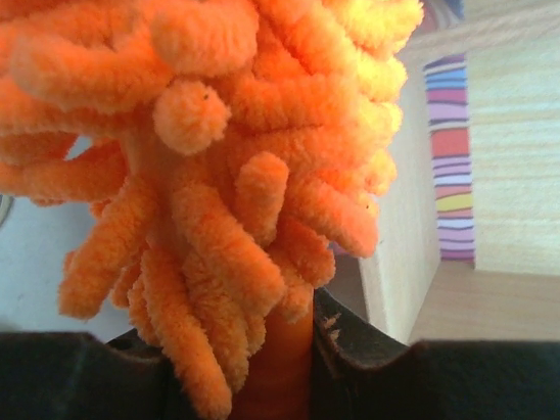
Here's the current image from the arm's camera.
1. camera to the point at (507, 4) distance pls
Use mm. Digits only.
263
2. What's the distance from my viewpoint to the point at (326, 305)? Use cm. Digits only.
10.2
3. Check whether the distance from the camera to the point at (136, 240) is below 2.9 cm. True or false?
False.
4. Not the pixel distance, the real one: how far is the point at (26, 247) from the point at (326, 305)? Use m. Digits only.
0.287
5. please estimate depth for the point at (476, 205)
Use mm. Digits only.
320
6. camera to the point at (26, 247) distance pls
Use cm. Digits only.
30.0
